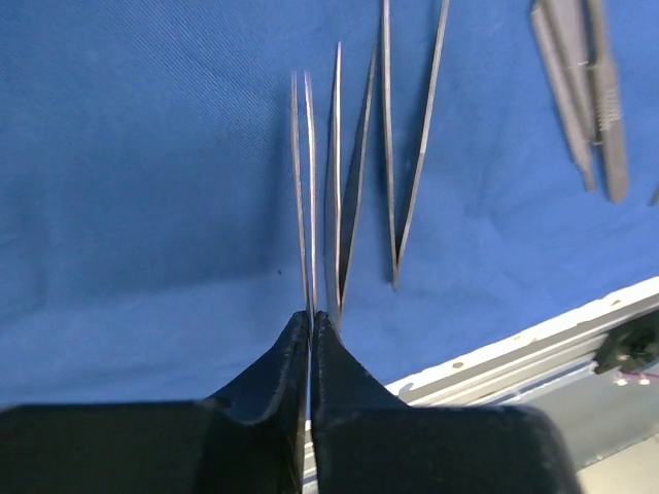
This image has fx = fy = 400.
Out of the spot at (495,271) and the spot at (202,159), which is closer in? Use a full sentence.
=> Of the spot at (202,159) and the spot at (495,271), the one nearer the lens is the spot at (202,159).
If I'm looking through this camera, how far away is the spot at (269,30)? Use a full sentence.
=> In this image, the depth of the spot at (269,30) is roughly 10.4 cm.
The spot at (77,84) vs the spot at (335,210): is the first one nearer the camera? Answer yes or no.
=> Yes
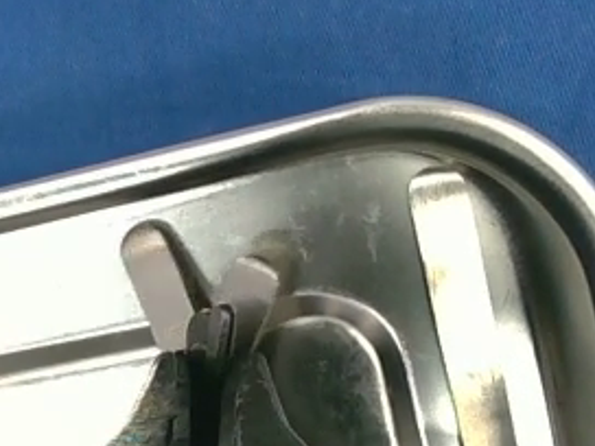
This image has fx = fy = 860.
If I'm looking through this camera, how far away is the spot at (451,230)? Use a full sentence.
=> In this image, the depth of the spot at (451,230) is roughly 14.0 cm.
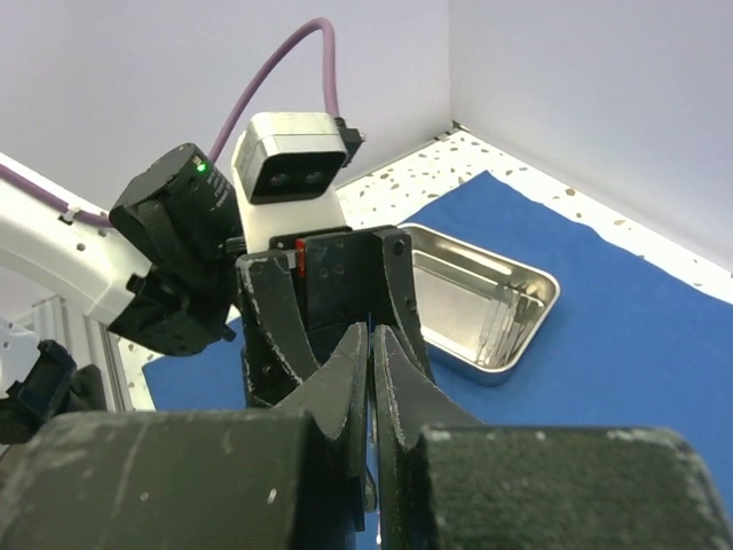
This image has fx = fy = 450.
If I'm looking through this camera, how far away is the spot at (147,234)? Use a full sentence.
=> In this image, the depth of the spot at (147,234) is roughly 26.1 cm.
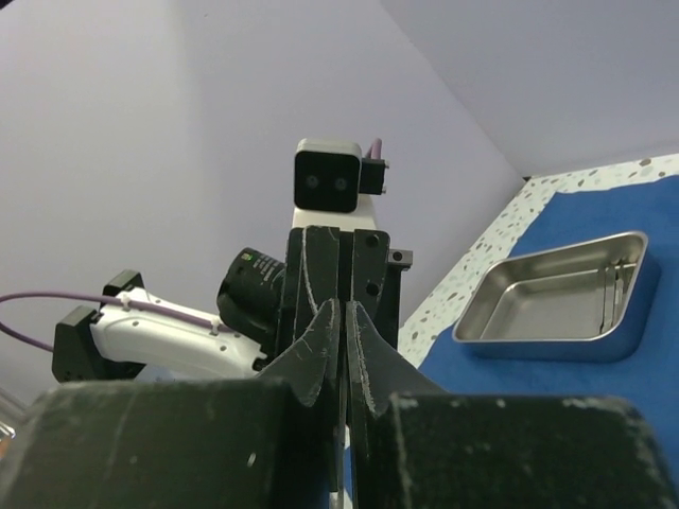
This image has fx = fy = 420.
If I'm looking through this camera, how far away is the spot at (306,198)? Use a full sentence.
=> In this image, the depth of the spot at (306,198) is roughly 26.9 cm.
